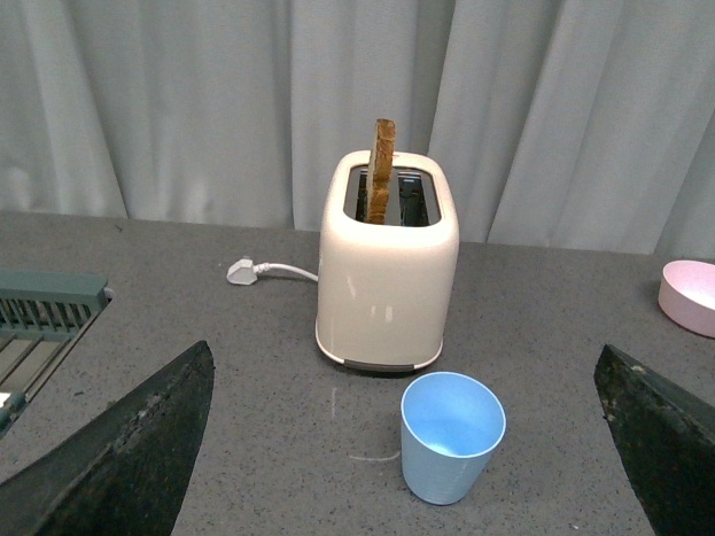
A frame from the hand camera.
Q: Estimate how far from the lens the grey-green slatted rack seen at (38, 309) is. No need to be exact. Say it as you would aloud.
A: twenty-three inches
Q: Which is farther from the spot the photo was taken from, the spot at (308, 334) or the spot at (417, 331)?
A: the spot at (308, 334)
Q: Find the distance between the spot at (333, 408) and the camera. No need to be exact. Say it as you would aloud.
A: seventeen inches
